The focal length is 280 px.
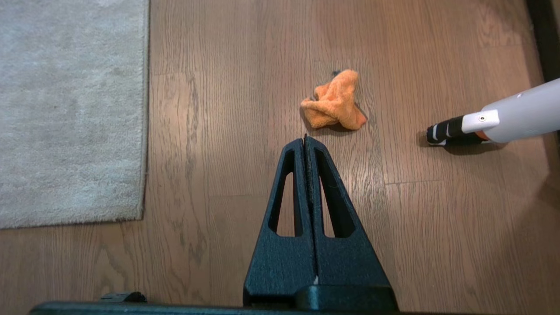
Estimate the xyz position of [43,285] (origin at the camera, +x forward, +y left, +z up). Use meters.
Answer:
(0.594, 0.497, -0.275)

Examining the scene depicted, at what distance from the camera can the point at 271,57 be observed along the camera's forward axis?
0.657m

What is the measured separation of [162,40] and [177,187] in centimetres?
35.9

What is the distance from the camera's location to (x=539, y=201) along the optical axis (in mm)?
578

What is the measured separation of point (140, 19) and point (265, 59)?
12.87 inches

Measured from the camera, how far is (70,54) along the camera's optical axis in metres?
0.675

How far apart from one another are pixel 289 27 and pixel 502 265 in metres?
0.693

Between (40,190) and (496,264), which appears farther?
(40,190)

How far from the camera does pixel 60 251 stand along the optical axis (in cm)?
60.5

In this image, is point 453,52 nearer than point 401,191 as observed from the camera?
No

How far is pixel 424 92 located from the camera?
0.633 meters

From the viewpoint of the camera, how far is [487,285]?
21.67 inches

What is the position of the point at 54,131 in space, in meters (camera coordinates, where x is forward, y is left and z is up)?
(0.643, 0.513, 0.058)

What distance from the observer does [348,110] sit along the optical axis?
56.9 cm

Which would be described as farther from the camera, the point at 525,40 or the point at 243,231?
the point at 525,40

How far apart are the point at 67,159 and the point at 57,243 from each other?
0.604ft

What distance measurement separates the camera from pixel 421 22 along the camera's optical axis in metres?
0.666

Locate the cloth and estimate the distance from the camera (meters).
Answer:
(334, 101), 0.561 meters
